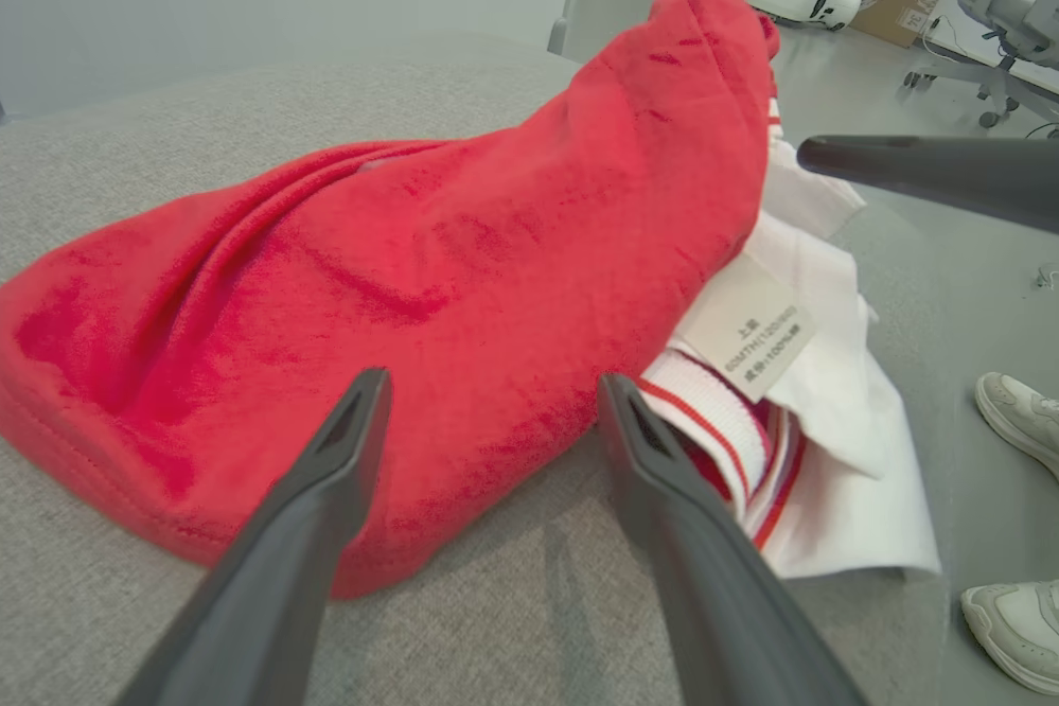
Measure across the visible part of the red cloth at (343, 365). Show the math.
Real size: about 18.4 cm
Endpoints: (62, 482), (760, 192)
Apparent size = sqrt((760 - 62)^2 + (482 - 192)^2) = 756 px
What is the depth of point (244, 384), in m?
0.141
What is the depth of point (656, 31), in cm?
14.8
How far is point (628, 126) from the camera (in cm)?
14.3
